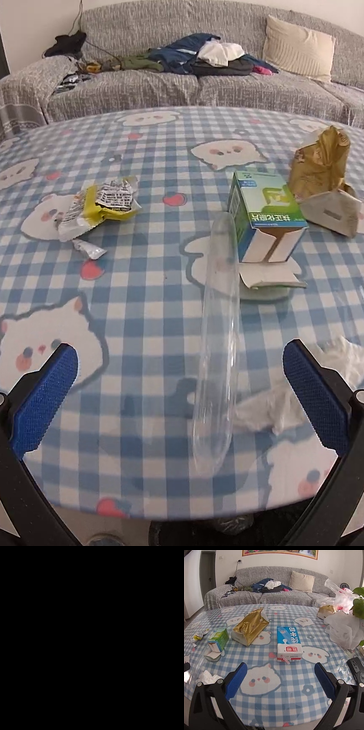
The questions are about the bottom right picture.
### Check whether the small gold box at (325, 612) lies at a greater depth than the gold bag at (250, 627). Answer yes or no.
yes

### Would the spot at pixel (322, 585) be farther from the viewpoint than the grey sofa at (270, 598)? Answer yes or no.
yes

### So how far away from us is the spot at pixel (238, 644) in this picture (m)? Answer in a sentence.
The z-distance from the camera to the spot at pixel (238, 644) is 0.274 meters.

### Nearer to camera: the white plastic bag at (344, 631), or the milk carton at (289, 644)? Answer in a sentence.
Between the white plastic bag at (344, 631) and the milk carton at (289, 644), the lens is nearest to the milk carton.

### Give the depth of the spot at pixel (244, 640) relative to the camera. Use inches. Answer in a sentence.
Measured from the camera, the spot at pixel (244, 640) is 9.9 inches away.

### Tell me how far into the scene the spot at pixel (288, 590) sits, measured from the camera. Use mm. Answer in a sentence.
The spot at pixel (288, 590) is at a depth of 1127 millimeters.

